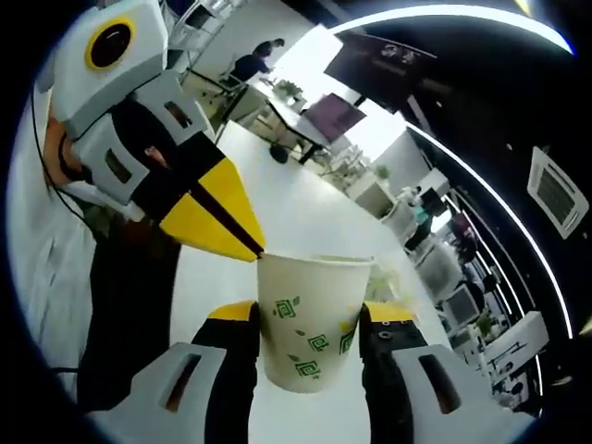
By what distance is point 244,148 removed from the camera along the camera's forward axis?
21.18 inches

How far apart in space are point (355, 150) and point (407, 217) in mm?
2915

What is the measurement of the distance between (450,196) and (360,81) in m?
6.02

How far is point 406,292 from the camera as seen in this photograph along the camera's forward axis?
0.43 metres

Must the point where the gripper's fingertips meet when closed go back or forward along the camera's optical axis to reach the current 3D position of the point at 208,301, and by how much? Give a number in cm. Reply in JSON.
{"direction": "forward", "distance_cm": 7.1}

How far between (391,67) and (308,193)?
2.374ft

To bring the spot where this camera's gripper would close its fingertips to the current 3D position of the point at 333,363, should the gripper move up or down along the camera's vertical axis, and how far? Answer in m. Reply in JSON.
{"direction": "down", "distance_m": 0.031}

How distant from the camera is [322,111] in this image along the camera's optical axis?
968 millimetres

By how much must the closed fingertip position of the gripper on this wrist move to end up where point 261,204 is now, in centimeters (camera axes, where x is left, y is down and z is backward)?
(11.1, -7.7, -29.0)

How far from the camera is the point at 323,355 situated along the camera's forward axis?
8.7 cm

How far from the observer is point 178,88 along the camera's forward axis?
86 mm

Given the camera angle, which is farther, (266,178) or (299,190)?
(299,190)

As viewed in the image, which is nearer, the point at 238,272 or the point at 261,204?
the point at 238,272

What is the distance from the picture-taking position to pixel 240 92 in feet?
7.47

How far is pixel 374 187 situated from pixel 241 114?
10.012 feet

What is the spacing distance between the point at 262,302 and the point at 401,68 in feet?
3.21

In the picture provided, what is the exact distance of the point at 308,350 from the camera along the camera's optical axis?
0.09m

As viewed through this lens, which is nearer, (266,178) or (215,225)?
(215,225)

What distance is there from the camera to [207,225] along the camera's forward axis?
9.3cm

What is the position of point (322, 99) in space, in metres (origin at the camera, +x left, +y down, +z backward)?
(-0.089, -0.680, -1.010)

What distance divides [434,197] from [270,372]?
4640mm

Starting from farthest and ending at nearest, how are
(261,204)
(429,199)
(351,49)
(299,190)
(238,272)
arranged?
(429,199) → (351,49) → (299,190) → (261,204) → (238,272)

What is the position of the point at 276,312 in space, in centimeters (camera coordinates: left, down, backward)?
(1.7, 5.2, -9.5)

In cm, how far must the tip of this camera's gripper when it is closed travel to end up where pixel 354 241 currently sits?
55.6

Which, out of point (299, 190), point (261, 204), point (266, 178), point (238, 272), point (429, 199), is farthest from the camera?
point (429, 199)

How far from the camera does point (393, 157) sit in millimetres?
5246

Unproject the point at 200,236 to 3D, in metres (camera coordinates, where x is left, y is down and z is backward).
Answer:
(0.055, 0.011, -0.091)
